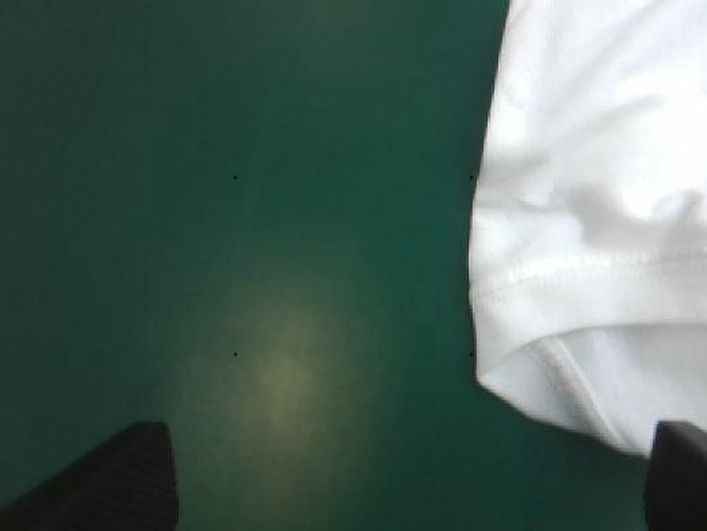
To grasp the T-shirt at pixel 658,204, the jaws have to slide right.
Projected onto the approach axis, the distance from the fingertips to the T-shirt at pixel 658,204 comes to 10.7cm.
